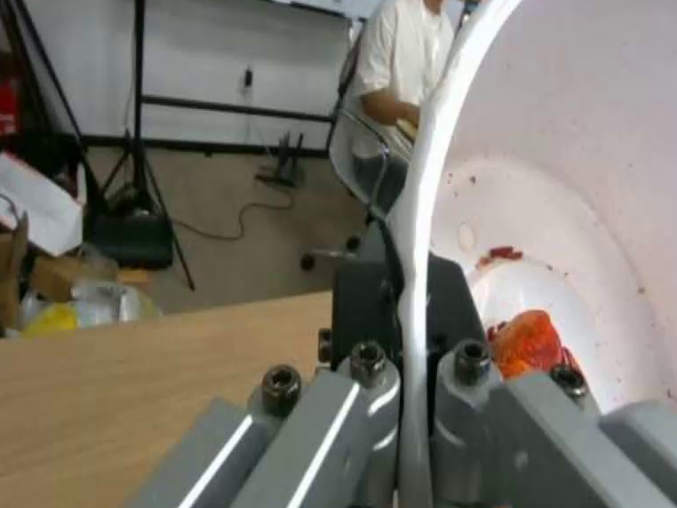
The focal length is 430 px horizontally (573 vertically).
Q1. For this image, determine the depth of pixel x=266, y=55. Round it.
A1. approx. 2.8 m

Q2. Pixel x=163, y=305 or pixel x=330, y=226: which one is farther away from the camera?
A2. pixel x=330, y=226

Q3. Measure pixel x=266, y=55 to pixel x=166, y=401, straight line. Round it.
A3. approx. 2.6 m

Q4. In the actual world, pixel x=50, y=189 is how far from pixel x=330, y=226? Round it.
A4. approx. 1.5 m

Q5. Out of pixel x=166, y=401 and pixel x=23, y=462, which is closer in?
A5. pixel x=23, y=462

